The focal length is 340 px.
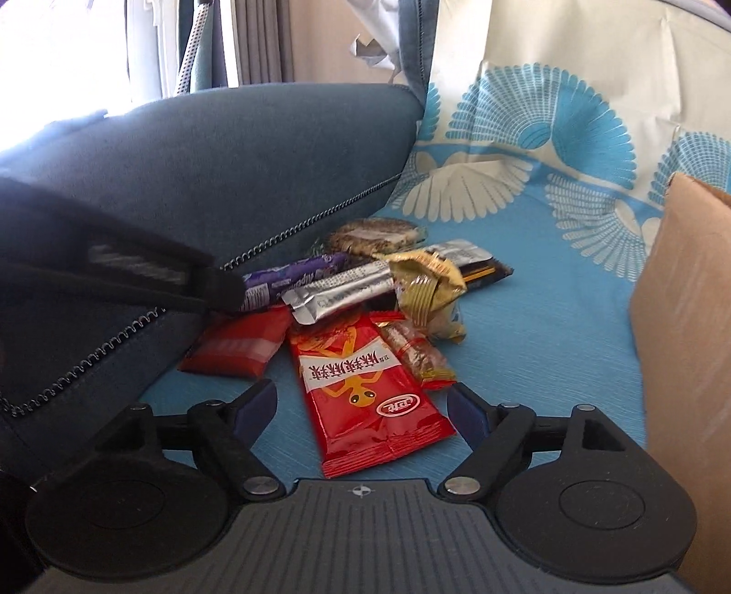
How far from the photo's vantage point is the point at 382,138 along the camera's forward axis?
0.37 meters

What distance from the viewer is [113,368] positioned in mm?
155

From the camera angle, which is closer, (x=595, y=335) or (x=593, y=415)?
(x=593, y=415)

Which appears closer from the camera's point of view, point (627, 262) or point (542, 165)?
point (627, 262)

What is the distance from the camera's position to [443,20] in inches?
15.44

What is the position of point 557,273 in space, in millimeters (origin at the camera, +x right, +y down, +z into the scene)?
(179, -30, 277)

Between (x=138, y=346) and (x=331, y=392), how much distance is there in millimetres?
121

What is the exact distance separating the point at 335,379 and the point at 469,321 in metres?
0.11

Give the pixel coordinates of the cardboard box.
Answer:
(680, 320)

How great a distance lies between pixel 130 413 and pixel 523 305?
0.26m

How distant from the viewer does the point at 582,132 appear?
33.5 cm

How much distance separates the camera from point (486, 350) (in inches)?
8.23

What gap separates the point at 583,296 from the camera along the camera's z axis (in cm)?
25.1

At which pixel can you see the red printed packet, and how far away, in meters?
(365, 397), 0.166 meters

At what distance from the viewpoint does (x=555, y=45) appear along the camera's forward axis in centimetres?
31.9

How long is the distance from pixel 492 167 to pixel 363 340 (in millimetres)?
300

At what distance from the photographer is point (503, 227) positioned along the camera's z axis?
0.34 m

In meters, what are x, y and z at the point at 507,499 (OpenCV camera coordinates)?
(0.026, 0.035, 0.050)

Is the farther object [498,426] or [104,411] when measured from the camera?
[104,411]
